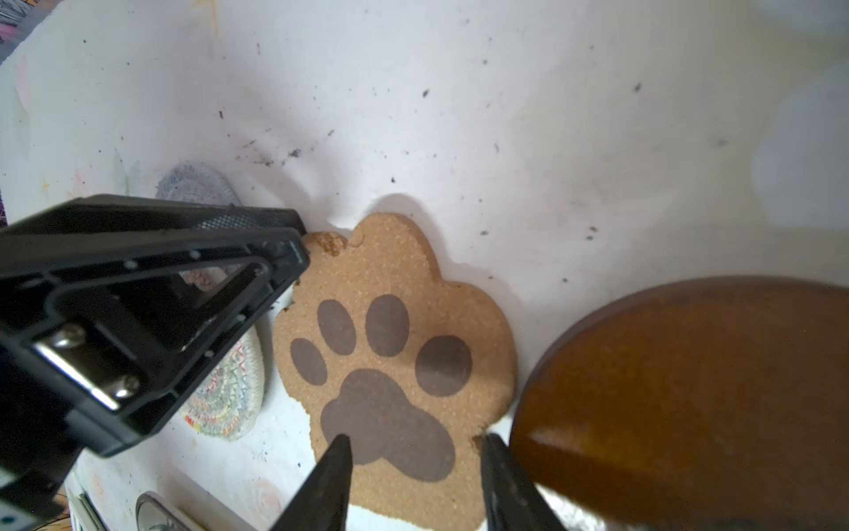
in-plane offset from the gripper axis to the grey woven coaster at <197, 184>:
Left 12.0cm and up 5.8cm
fingertips to the grey woven coaster at <197, 184> along approach axis:
11.1cm
